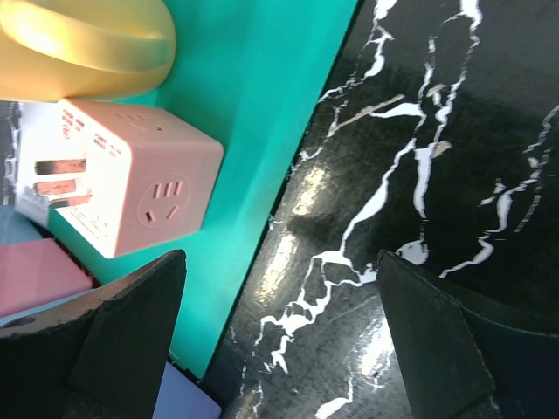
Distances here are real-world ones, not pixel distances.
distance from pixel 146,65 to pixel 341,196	103 millimetres.
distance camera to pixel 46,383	63 millimetres.
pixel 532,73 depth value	121 millimetres.
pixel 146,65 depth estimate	141 millimetres.
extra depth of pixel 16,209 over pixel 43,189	161 millimetres.
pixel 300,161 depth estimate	172 millimetres.
